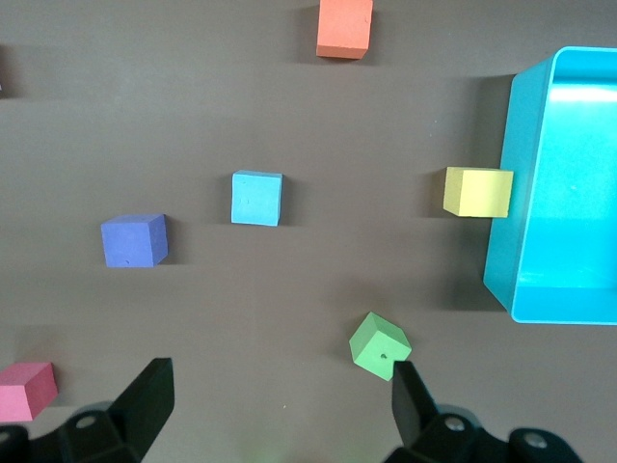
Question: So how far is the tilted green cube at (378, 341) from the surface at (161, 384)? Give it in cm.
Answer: The distance is about 41.9cm.

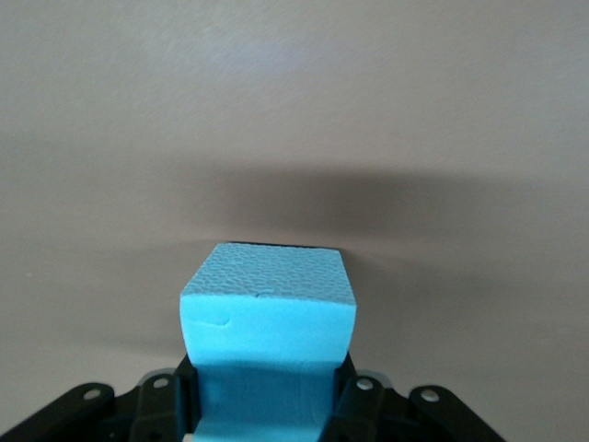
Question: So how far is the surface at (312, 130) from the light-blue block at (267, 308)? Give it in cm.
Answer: The distance is about 9.5cm.

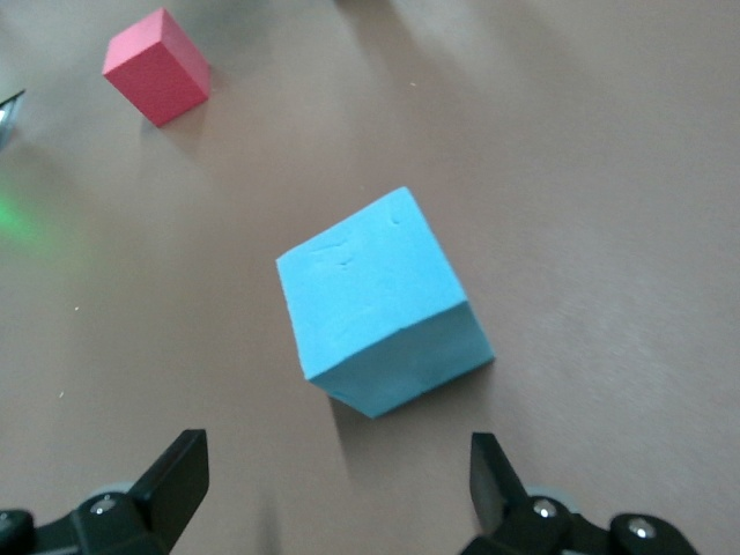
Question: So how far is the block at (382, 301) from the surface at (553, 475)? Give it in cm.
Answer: The distance is about 9.3cm.

